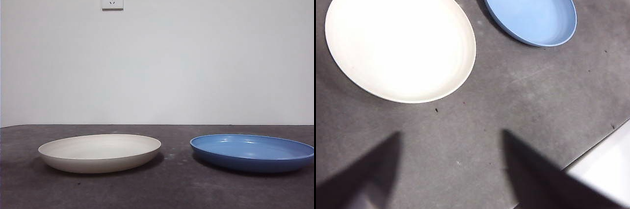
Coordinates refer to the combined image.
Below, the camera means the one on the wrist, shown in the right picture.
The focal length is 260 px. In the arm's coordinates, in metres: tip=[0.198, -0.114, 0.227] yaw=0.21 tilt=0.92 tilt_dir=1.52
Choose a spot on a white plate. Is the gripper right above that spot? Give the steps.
White plate: at (400, 36)
Spot straight below the gripper: (395, 188)
Gap right in the picture ≈ -0.014 m
Gap up in the picture ≈ 0.197 m
Picture right, in the arm's axes = (cos(yaw), sin(yaw)) = (cos(0.21), sin(0.21)) = (0.978, 0.208)
Picture up, in the arm's axes = (-sin(yaw), cos(yaw)) = (-0.208, 0.978)
Move = gap right × picture right + gap up × picture up = -0.014 × (0.978, 0.208) + 0.197 × (-0.208, 0.978) = (-0.055, 0.190) m
Target = tip + move = (0.198, -0.114) + (-0.055, 0.190) = (0.143, 0.076) m
Distance to move = √((-0.055)² + 0.190²) = 0.198 m
Lined up (within 0.02 m)? 0.198 ≥ 0.02, so no
